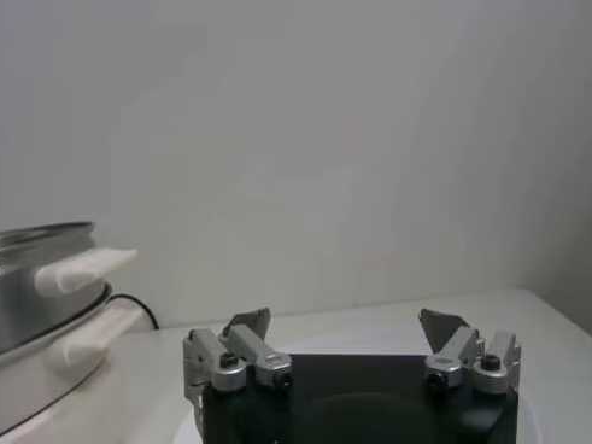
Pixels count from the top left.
Q: For pixel 68,329 and pixel 393,130, which is farther from the camera?
A: pixel 393,130
Q: From the camera, how far is pixel 109,223? (Unit: cm) No need to be exact.
A: 70
Q: Report the depth value at pixel 1,33. (Unit: cm) No need to be exact.
A: 67
Q: Farther one, pixel 234,144 or pixel 64,309?
A: pixel 234,144
Q: Find the depth of pixel 265,251. (Unit: cm) No need to be exact.
A: 67
